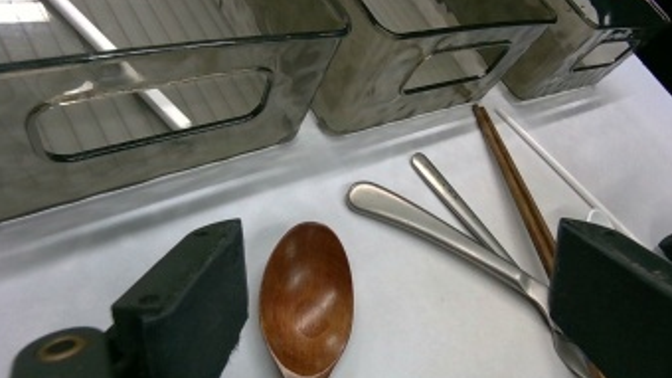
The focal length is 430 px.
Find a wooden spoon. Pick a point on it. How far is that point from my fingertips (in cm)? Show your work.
Where the fingertips would meet: at (401, 242), depth ~ 11.4 cm
Wooden spoon: at (305, 303), depth ~ 18.0 cm
Ahead = object depth - fingertip depth = 18.0 - 11.4 = 6.6 cm
Right of the fingertips ~ -3.5 cm
Down from the fingertips ~ 3.0 cm
Straight-line distance = sqrt(ahead**2 + right**2 + down**2) = sqrt(6.6**2 + (-3.5)**2 + 3.0**2) = 8.1 cm
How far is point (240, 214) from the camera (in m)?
0.20
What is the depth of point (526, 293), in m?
0.24
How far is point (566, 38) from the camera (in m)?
0.30
